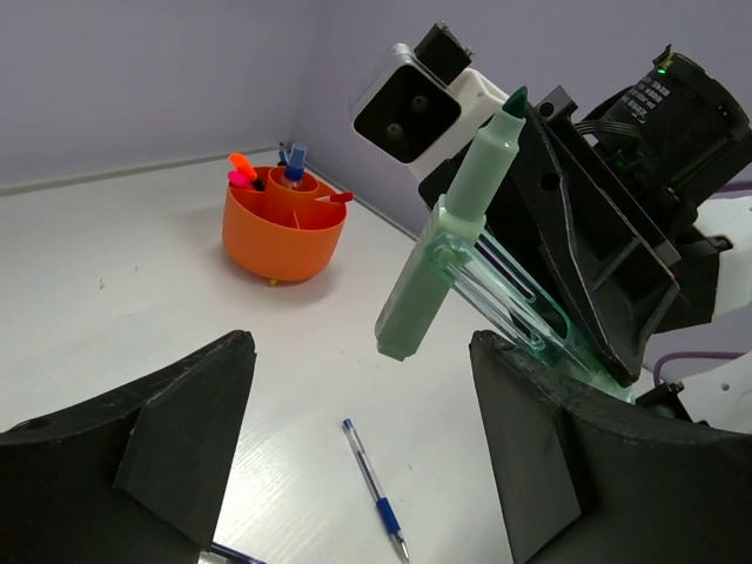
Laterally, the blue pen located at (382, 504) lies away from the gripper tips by 0.3 inches right.
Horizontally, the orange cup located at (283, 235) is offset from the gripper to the left.
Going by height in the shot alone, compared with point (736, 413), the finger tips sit higher.
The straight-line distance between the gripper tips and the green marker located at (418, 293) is 1.3 inches.
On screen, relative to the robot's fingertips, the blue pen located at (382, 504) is lower.
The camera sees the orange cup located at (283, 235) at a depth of 20.6 inches.
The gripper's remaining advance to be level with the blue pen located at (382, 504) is 0.9 inches.
